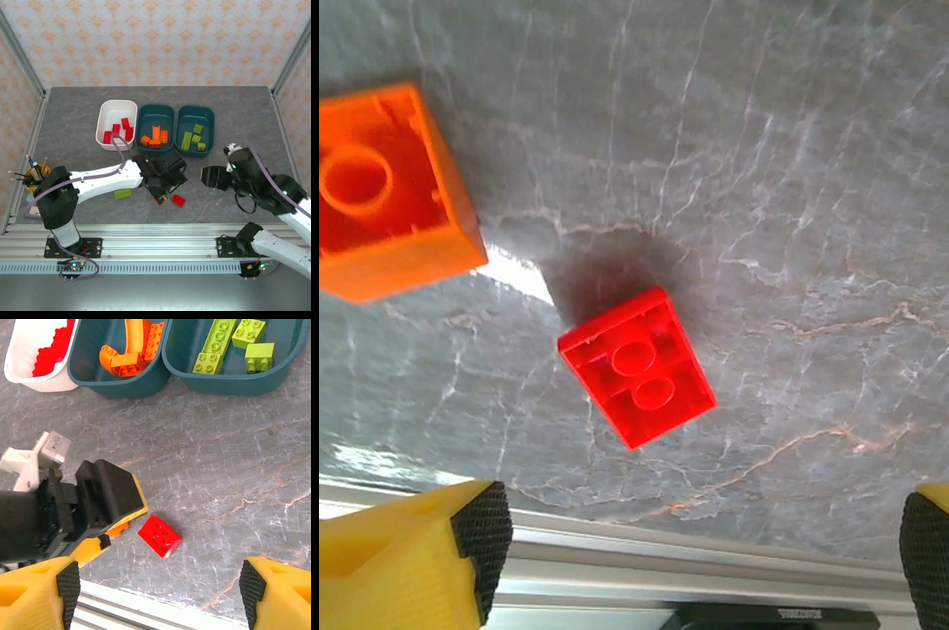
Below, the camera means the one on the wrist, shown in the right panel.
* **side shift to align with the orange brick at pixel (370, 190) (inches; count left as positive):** 3
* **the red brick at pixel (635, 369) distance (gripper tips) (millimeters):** 60
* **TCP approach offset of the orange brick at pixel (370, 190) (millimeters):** 35
